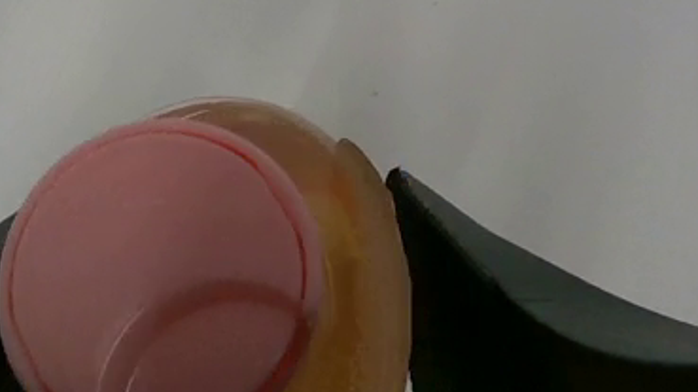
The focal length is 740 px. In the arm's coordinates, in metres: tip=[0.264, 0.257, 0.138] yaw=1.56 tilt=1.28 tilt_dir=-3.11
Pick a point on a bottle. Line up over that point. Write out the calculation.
Bottle: pixel (207, 283)
Spot straight below the gripper: (295, 280)
Offset right in the image ≈ 0.003 m
Offset up in the image ≈ -0.029 m
Image right, in the arm's axes = (cos(yaw), sin(yaw)) = (cos(1.56), sin(1.56)) = (0.011, 1.000)
Image up, in the arm's axes = (-sin(yaw), cos(yaw)) = (-1.000, 0.011)
Move = offset right × image right + offset up × image up = 0.003 × (0.011, 1.000) + (-0.029) × (-1.000, 0.011) = (0.029, 0.003) m
Goal = tip + move = (0.264, 0.257) + (0.029, 0.003) = (0.293, 0.260) m
Distance to move = √(0.029² + 0.003²) = 0.029 m
Lined up to begin with (within 0.02 m)? 0.029 ≥ 0.02, so no
